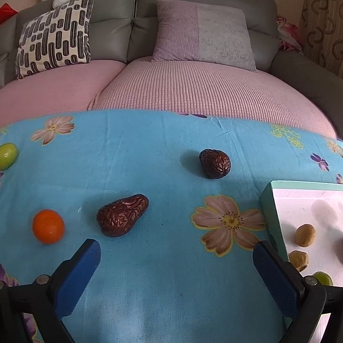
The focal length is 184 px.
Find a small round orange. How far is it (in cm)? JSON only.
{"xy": [48, 226], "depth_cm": 14.1}
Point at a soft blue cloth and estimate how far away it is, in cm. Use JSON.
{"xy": [142, 143], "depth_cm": 24.6}
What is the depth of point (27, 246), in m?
0.141
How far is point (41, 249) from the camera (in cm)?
14.4
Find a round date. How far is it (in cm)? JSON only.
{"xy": [214, 163], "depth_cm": 20.6}
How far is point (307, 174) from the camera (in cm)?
24.2
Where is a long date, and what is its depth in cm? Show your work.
Position in the image: (122, 215)
Edge pixels: (118, 200), (131, 229)
Size in pixels = sqrt((131 - 118)^2 + (229 - 200)^2) = 32 px
Physical size ≈ 2.9 cm
Depth = focal length * physical size / size in pixels = 184 * 2.9 / 32 = 16.7 cm
